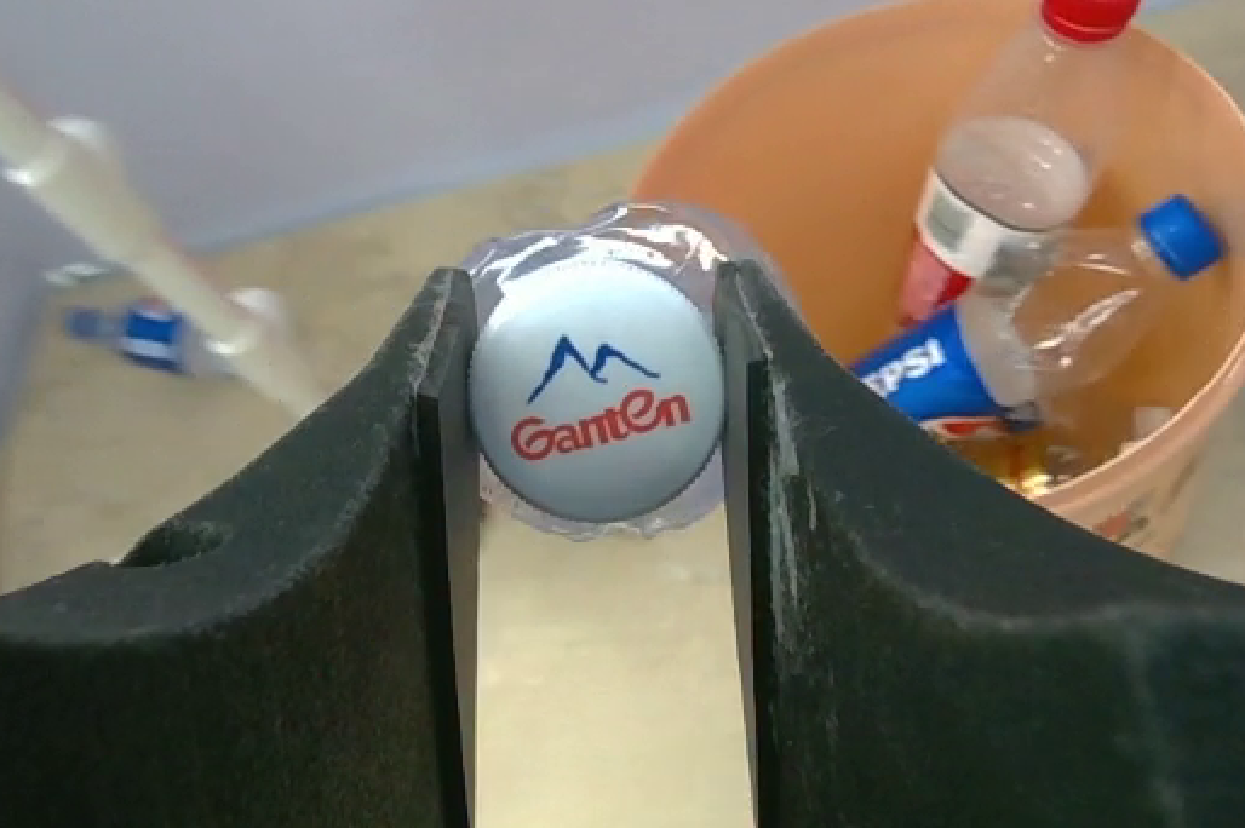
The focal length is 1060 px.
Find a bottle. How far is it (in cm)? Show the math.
Position in the image: (1028, 141)
Edges: (962, 104), (1091, 185)
Span in the image = √((1091 - 962)² + (185 - 104)²) = 152 px
Real span ≈ 5.7 cm
Distance = focal length · real span / span in the image = 1060 · 5.7 / 152 = 39.8 cm
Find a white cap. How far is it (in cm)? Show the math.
Position in the image: (594, 366)
Edges: (597, 262), (597, 521)
Span in the image = 521 - 262 = 259 px
Real span ≈ 3.1 cm
Distance = focal length · real span / span in the image = 1060 · 3.1 / 259 = 12.7 cm
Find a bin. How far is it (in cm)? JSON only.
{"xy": [800, 153], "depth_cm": 45.7}
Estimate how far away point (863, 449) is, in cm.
8.3
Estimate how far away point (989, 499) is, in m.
0.07
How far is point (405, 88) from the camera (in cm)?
72.5
